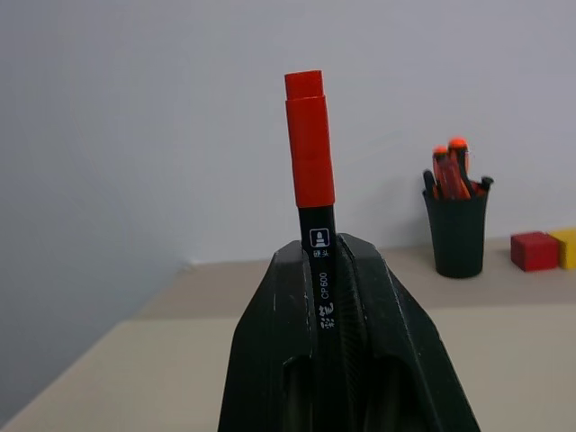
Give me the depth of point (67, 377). 41.2 cm.
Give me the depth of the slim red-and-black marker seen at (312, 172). 9.1 cm.
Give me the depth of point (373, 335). 6.1 cm.
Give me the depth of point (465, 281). 46.8 cm.
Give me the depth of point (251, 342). 6.3 cm.
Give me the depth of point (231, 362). 6.1 cm.
